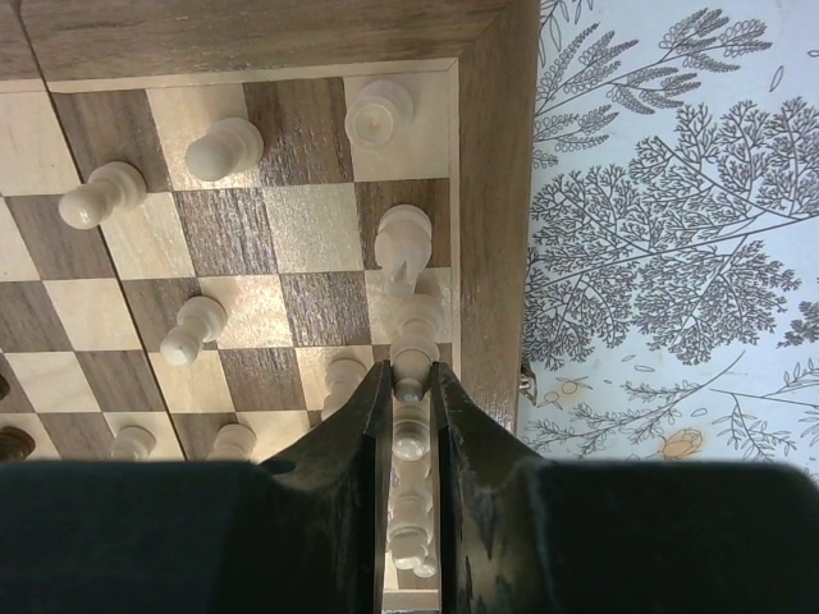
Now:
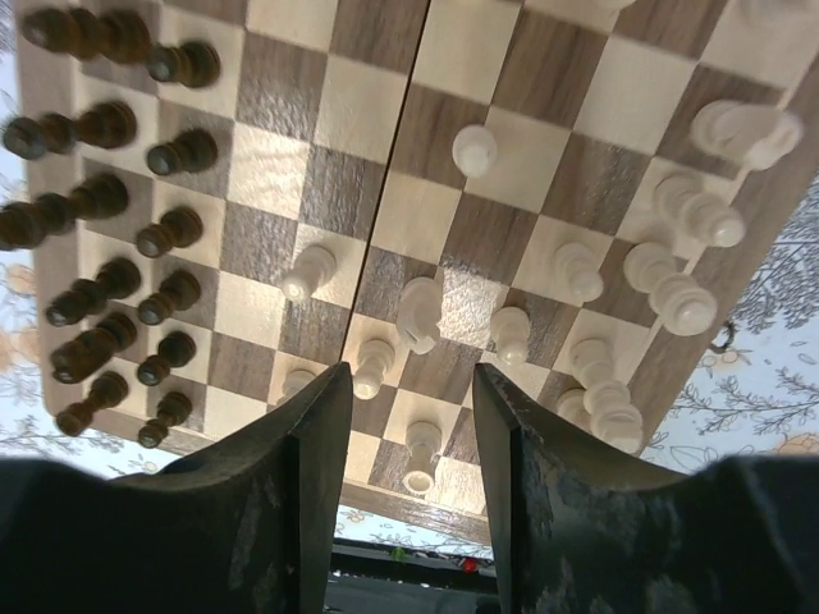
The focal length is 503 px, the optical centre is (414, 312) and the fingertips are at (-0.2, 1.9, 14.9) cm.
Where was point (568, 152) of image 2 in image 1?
[287, 292]
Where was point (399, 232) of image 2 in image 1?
[187, 395]
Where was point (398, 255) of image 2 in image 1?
[197, 413]
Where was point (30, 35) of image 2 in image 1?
out of view
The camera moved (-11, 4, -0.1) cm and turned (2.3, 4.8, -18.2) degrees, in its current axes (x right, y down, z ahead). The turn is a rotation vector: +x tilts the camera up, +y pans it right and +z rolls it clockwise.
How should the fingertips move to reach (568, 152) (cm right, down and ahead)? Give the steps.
Same point in image 1: (287, 292)
Lens distortion: small
Without the rotation = (287, 292) rotated by (-2.3, -4.8, 18.2) degrees = (252, 265)
Shift in x = 252 - 568 = -316 px
Pixels from centre = 252 - 414 = -162 px
Depth = (focal length × move right - pixels from centre × move ahead) / shift = (503 × (-11) - (-162) × (-0.1)) / (-316) = (-5533 - 16.2) / (-316) = -5549.2 / (-316) = 17.6 cm
Right of the camera = (x - centre x) × depth / focal length = (568 - 414) × 17.6 / 503 = 5.4 cm
Down from the camera = (y - centre y) × depth / focal length = (152 - 312) × 17.6 / 503 = -5.6 cm
From the fingertips = (right, down, depth) - fingertips = (5.4, -5.6, 17.6) - (-0.2, 1.9, 14.9) = (5.6, -7.5, 2.7) cm
Would the fingertips close on that exact spot? no
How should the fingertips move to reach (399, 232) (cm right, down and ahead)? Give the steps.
Same point in image 1: (187, 395)
Lens distortion: small
Without the rotation = (187, 395) rotated by (-2.3, -4.8, 18.2) degrees = (115, 334)
Shift in x = 115 - 399 = -284 px
Pixels from centre = 115 - 414 = -299 px
Depth = (focal length × move right - pixels from centre × move ahead) / shift = (503 × (-11) - (-299) × (-0.1)) / (-284) = (-5533 - 29.9) / (-284) = -5562.9 / (-284) = 19.6 cm
Right of the camera = (x - centre x) × depth / focal length = (399 - 414) × 19.6 / 503 = -0.6 cm
Down from the camera = (y - centre y) × depth / focal length = (232 - 312) × 19.6 / 503 = -3.1 cm
From the fingertips = (right, down, depth) - fingertips = (-0.6, -3.1, 19.6) - (-0.2, 1.9, 14.9) = (-0.4, -5.0, 4.7) cm
Would the fingertips close on that exact spot? no
